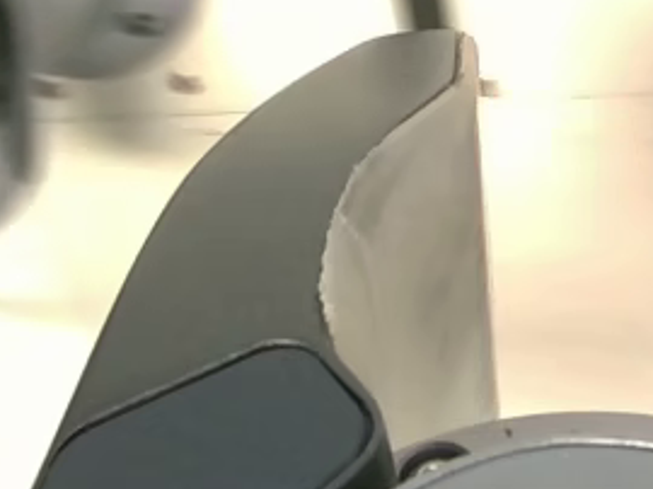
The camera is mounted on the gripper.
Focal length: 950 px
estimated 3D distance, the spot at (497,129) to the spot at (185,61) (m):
0.121
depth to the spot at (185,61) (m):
0.363
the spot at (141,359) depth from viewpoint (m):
0.080
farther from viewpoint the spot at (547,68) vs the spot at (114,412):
spot at (547,68)
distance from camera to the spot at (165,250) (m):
0.089
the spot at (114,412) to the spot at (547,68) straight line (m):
0.270
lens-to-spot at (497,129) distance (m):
0.339
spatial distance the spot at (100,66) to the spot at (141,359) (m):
0.296
